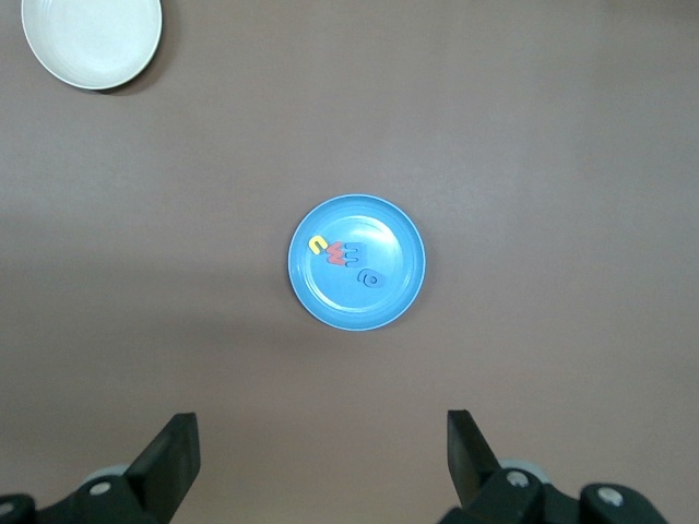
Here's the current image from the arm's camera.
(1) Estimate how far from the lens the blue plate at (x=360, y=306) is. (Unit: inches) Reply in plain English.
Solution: The distance between the lens and the blue plate at (x=360, y=306) is 24.8 in.
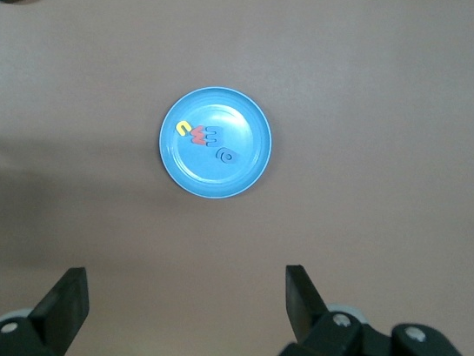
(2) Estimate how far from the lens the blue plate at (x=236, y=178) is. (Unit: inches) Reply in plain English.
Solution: The distance between the lens and the blue plate at (x=236, y=178) is 24.1 in.
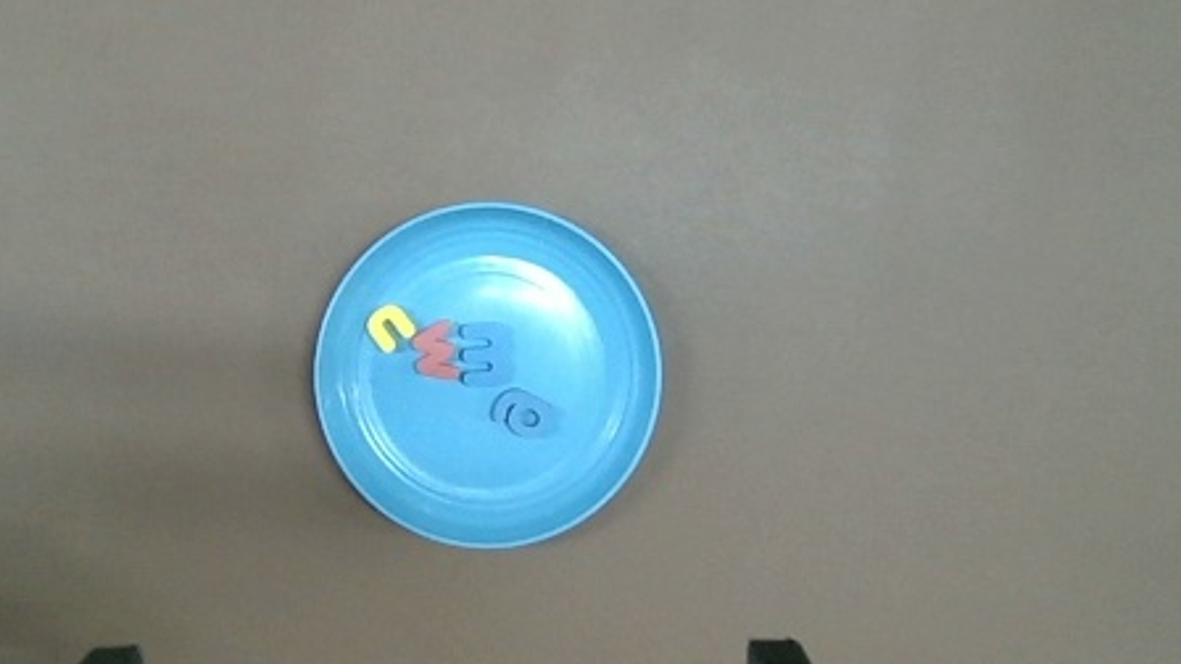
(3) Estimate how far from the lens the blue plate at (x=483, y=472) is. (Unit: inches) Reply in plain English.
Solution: The distance between the lens and the blue plate at (x=483, y=472) is 23.6 in.
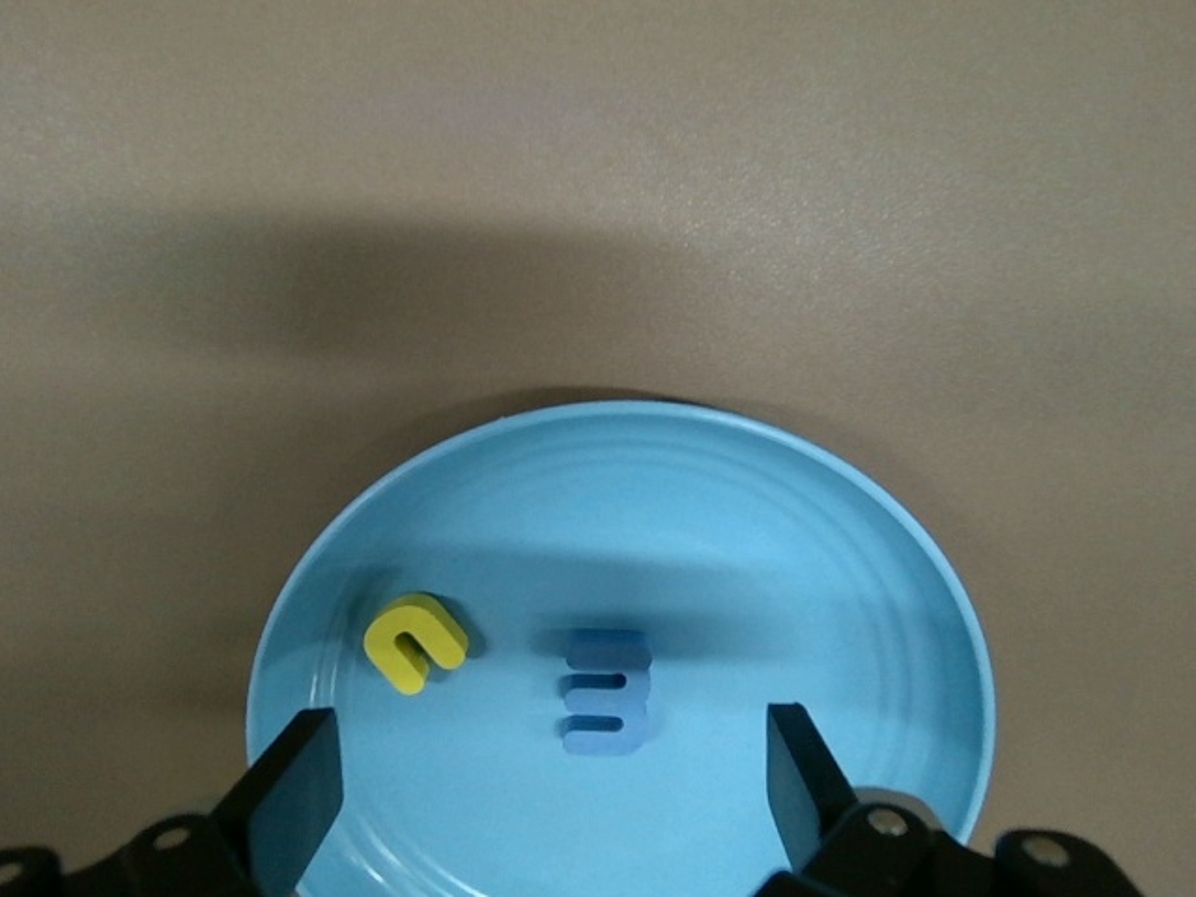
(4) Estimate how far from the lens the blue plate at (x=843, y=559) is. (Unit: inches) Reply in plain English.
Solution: The distance between the lens and the blue plate at (x=843, y=559) is 7.6 in.
